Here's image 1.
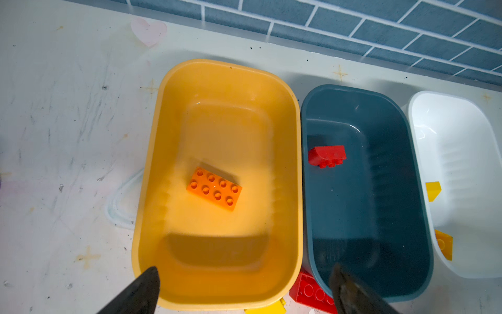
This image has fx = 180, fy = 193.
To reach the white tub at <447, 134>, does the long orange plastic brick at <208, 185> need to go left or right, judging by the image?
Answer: Right.
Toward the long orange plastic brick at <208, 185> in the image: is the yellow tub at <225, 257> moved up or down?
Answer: Up.
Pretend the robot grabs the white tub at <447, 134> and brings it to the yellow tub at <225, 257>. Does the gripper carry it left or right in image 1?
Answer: Left.
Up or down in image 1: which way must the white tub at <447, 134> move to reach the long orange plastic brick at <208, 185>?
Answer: Down.
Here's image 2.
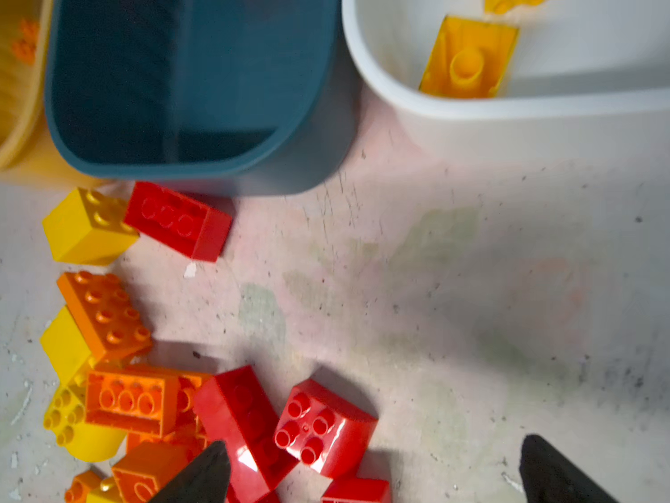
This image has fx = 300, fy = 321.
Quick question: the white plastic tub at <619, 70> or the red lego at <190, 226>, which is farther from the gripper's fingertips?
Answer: The white plastic tub.
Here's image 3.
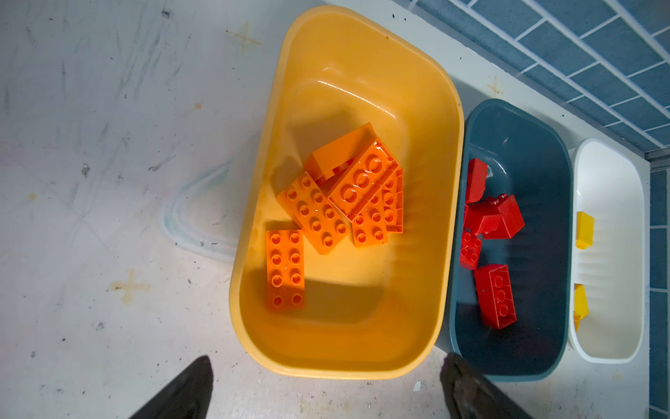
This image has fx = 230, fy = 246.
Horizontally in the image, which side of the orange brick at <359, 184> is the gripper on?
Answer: Left.
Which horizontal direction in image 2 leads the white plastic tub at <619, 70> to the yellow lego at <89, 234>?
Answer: Left.
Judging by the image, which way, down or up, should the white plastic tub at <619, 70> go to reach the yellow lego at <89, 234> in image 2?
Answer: Down.
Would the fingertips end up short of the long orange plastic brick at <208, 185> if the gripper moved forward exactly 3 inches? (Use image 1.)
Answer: Yes.
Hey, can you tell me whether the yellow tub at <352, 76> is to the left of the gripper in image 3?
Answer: No.
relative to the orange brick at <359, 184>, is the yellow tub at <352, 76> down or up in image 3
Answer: Up.
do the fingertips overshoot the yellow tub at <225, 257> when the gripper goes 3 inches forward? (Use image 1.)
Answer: No.
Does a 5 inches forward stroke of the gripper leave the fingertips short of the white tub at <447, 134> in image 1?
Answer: Yes.
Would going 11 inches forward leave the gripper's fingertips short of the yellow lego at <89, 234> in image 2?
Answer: No.
